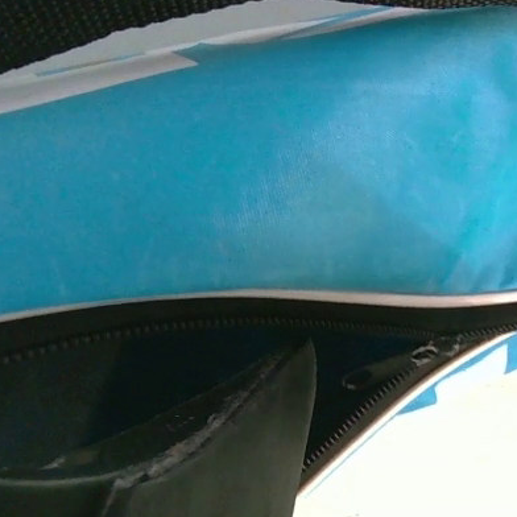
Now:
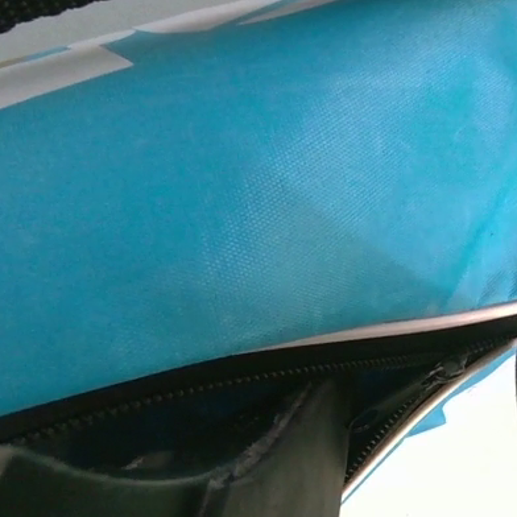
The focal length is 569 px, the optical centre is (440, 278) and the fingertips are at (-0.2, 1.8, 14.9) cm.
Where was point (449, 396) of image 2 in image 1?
[443, 377]
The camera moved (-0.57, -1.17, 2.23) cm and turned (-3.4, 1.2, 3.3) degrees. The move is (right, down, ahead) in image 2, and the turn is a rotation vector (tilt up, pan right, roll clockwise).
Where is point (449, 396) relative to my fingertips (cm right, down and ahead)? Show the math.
Match in image 1: (443, 377)
Lens distortion: small
Without the rotation = (443, 377) rotated by (3.4, -1.2, -3.3) degrees = (436, 343)
Disparity in y = 343 - 396 = -53 px
Pixels from centre = 343 - 278 = 65 px
Depth = (focal length · move down - pixels from centre · move ahead) / disparity = (569 · (-1.17) - 65 · 2.23) / (-53) = (-665.73 - 144.95) / (-53) = -810.68 / (-53) = 15.3 cm
Right of the camera = (x - centre x) · depth / focal length = (449 - 440) · 15.3 / 569 = 0.2 cm
Down from the camera = (y - centre y) · depth / focal length = (396 - 278) · 15.3 / 569 = 3.2 cm
From the fingertips = (right, down, depth) - fingertips = (0.2, 3.2, 15.3) - (-0.2, 1.8, 14.9) = (0.4, 1.4, 0.4) cm
Between the fingers? maybe
